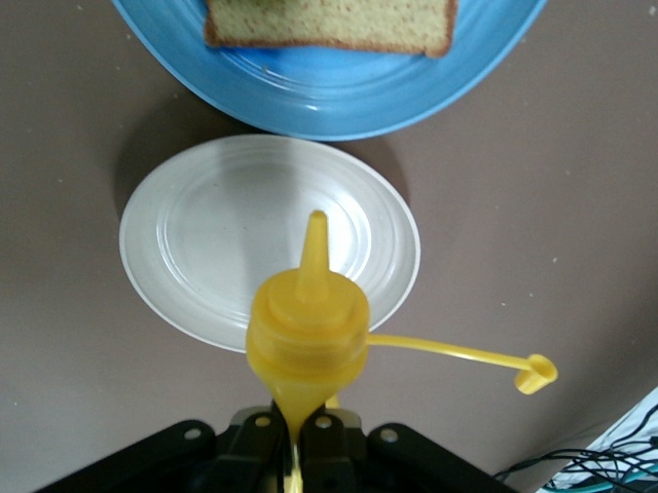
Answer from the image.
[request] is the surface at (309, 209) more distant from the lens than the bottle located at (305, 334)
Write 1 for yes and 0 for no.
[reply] 1
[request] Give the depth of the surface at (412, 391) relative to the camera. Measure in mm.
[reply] Approximately 441 mm.
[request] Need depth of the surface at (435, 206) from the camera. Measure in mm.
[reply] Approximately 278 mm.
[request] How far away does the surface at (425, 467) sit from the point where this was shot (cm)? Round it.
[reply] Approximately 10 cm.
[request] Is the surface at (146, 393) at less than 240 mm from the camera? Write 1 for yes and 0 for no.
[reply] 0
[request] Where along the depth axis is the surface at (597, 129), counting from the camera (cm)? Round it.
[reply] Approximately 25 cm.
